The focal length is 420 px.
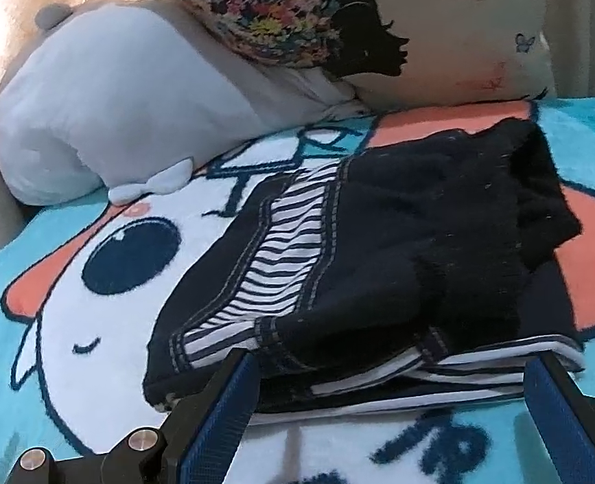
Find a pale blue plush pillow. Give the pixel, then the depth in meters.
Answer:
(123, 97), 0.346 meters

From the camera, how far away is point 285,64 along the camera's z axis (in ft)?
1.149

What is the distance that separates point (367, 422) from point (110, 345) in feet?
0.545

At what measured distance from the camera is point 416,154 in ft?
0.592

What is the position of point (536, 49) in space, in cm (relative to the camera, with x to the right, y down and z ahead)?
(18.9, -16.2, 28.1)

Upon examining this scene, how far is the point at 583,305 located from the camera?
0.152 meters

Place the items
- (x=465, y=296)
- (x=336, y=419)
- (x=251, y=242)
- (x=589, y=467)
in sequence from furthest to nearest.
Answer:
(x=251, y=242), (x=336, y=419), (x=465, y=296), (x=589, y=467)

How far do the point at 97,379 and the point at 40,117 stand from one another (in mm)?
297

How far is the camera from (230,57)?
358 mm

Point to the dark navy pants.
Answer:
(397,248)

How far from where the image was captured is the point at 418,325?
0.125 m

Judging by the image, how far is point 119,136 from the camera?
36.4 centimetres

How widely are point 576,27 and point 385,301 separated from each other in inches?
12.96

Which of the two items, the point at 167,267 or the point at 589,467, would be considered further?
the point at 167,267

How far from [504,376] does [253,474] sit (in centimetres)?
10.1

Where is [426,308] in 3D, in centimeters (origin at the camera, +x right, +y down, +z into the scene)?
(3.7, 1.9, 11.7)

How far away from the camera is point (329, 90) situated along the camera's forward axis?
1.190ft

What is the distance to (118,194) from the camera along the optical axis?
1.297ft

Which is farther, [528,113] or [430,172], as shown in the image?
[528,113]
